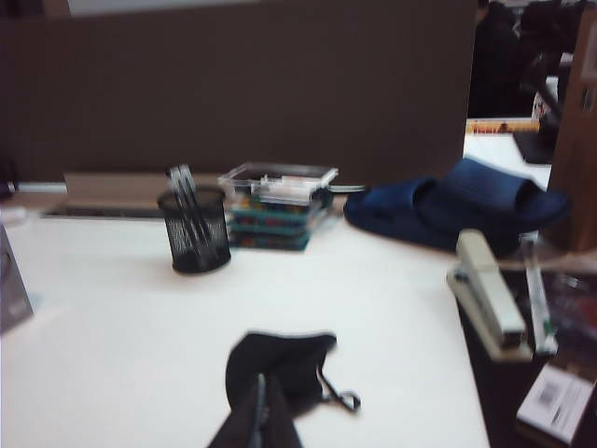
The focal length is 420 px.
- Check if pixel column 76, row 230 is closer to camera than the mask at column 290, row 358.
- no
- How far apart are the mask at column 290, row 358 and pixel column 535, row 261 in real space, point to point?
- 350 mm
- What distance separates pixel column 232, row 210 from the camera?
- 669 mm
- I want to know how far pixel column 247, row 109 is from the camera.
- 782 mm
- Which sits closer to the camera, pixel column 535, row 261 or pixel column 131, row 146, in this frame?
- pixel column 535, row 261
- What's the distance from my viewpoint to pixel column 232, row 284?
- 555 mm
